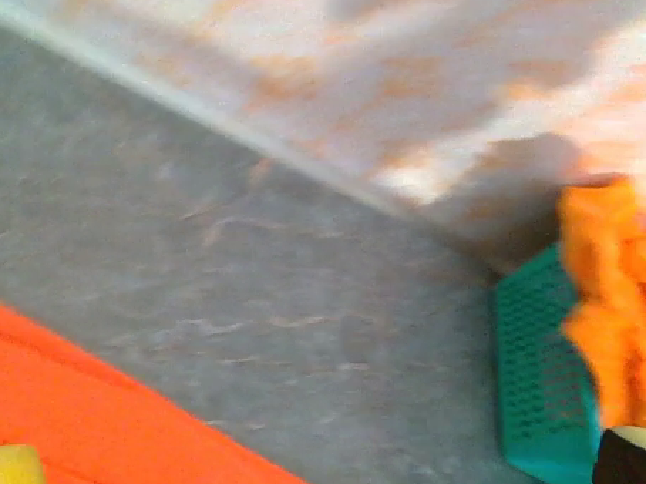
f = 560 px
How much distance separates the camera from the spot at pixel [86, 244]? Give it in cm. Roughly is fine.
30 cm
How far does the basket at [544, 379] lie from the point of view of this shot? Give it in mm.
511 mm
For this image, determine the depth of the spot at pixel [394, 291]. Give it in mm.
489 mm
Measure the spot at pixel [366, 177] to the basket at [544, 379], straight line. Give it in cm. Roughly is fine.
25 cm
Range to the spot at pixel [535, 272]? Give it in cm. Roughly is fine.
57 cm
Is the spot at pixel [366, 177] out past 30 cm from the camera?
yes
